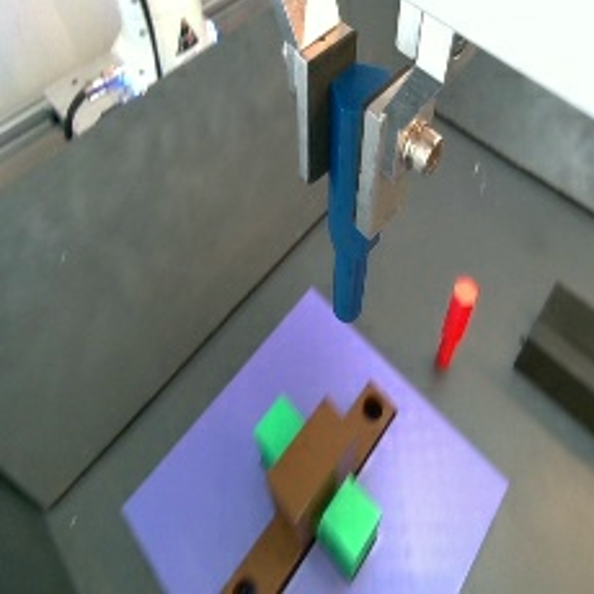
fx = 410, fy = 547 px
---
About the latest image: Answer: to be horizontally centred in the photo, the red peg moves left.
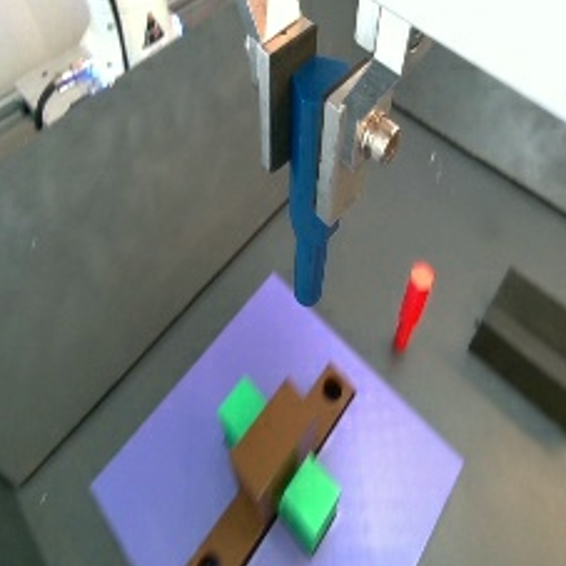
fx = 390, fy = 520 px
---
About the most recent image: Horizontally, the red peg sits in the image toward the right.
